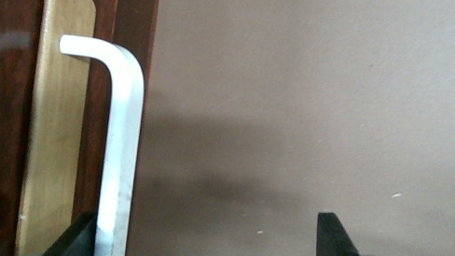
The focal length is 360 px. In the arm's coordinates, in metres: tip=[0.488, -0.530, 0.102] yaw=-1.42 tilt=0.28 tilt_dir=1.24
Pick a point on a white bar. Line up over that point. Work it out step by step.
White bar: pixel (123, 175)
Where the gripper would land: (256, 182)
Offset right in the picture ≈ -0.022 m
Offset up in the picture ≈ 0.031 m
Picture right, in the arm's axes = (cos(yaw), sin(yaw)) = (cos(-1.42), sin(-1.42)) = (0.150, -0.989)
Picture up, in the arm's axes = (-sin(yaw), cos(yaw)) = (0.989, 0.150)
Move = offset right * picture right + offset up * picture up = -0.022 * (0.150, -0.989) + 0.031 * (0.989, 0.150) = (0.027, 0.026) m
Goal = tip + move = (0.488, -0.530) + (0.027, 0.026) = (0.515, -0.504) m
Length of the move = sqrt(0.027^2 + 0.026^2) = 0.037 m
Lined up before moving (within 0.02 m)? 0.037 >= 0.02, so no
